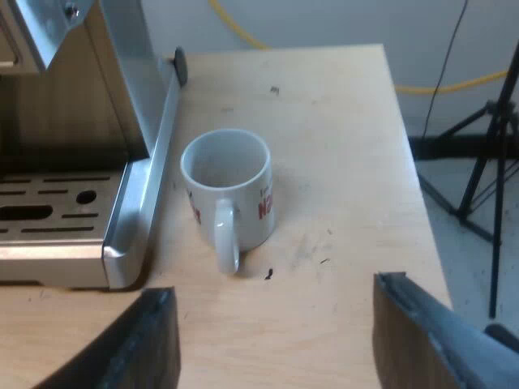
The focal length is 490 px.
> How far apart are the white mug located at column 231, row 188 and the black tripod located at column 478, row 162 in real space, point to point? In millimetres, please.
1023 millimetres
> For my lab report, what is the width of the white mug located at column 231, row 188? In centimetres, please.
Roughly 7.6 centimetres.
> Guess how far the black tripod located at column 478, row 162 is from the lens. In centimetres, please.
I'd say 127.0 centimetres.
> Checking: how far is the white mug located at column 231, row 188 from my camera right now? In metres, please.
Depth: 0.425 metres.
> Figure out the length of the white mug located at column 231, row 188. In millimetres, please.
Roughly 121 millimetres at its longest.
